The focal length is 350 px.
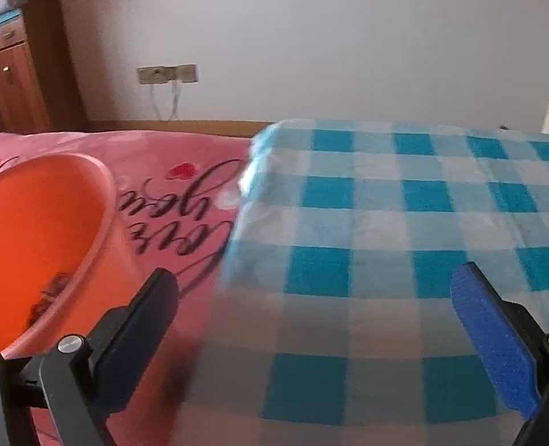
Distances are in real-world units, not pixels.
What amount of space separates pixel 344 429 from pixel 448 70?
1.465 m

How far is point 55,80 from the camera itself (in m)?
1.523

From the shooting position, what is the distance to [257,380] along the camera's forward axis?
244 mm

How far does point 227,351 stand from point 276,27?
137.6 cm

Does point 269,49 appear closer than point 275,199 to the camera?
No

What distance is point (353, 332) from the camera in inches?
10.39

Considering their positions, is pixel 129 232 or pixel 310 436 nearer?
pixel 310 436

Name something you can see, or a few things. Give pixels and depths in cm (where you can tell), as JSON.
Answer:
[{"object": "orange bin", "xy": [6, 255]}, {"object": "pink bedspread", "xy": [182, 193], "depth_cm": 58.1}, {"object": "blue checked blanket", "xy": [404, 210], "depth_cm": 35.6}]

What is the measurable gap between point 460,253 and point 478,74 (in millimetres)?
1316

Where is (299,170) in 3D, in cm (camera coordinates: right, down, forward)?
(3.0, -6.4, 42.3)

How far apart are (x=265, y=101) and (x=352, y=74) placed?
1.395 feet

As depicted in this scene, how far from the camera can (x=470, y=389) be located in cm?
21.0

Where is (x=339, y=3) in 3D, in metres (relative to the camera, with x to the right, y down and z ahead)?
(0.242, -0.863, 1.169)

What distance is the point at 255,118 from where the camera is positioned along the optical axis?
5.350ft

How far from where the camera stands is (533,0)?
90.6cm

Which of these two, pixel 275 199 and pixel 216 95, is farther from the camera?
pixel 216 95

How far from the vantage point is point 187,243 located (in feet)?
1.629

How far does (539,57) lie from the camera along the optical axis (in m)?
1.065
